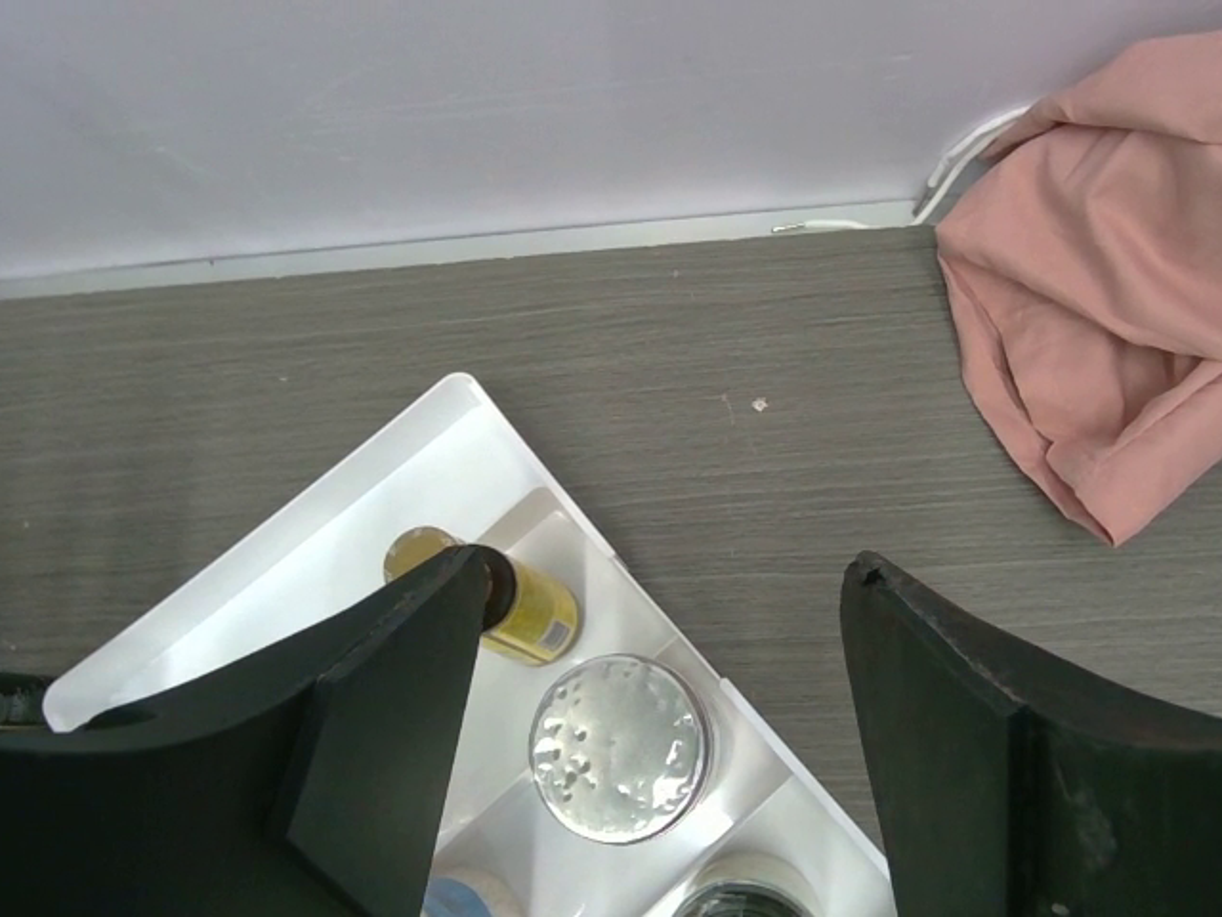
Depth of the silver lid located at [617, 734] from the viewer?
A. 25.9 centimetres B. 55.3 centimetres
A.
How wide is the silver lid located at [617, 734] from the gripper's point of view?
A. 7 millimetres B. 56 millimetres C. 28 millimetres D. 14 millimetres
B.
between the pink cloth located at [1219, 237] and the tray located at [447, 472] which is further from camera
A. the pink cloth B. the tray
B.
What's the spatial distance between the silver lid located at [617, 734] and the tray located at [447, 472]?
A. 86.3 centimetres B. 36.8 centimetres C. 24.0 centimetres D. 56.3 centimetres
C.
